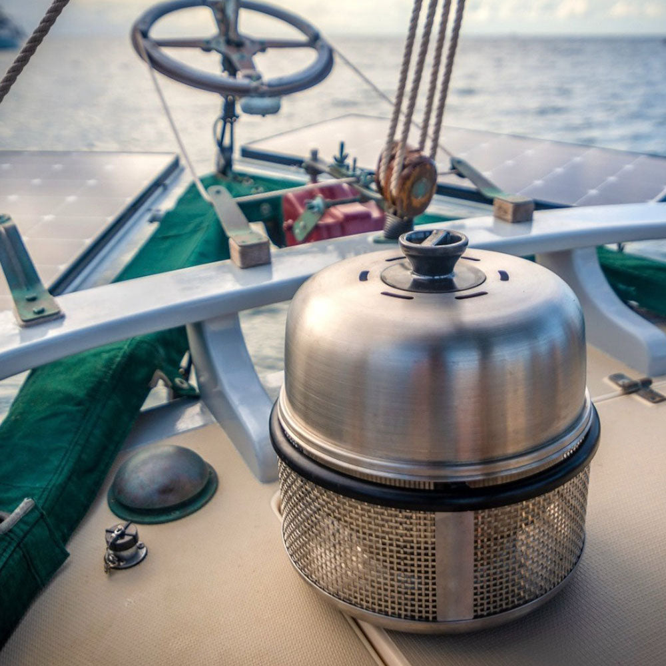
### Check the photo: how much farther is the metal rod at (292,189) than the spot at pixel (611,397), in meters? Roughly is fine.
Roughly 0.3 m.

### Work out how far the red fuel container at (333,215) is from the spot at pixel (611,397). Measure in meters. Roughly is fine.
Roughly 0.7 m.

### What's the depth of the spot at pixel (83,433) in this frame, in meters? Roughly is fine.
Roughly 1.6 m.

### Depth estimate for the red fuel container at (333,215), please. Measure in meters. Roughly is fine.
Roughly 2.2 m.

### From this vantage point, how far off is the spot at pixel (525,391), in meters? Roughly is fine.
Roughly 1.2 m.

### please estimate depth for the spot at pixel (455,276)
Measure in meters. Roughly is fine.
Roughly 1.3 m.

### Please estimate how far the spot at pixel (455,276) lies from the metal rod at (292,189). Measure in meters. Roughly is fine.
Roughly 0.8 m.

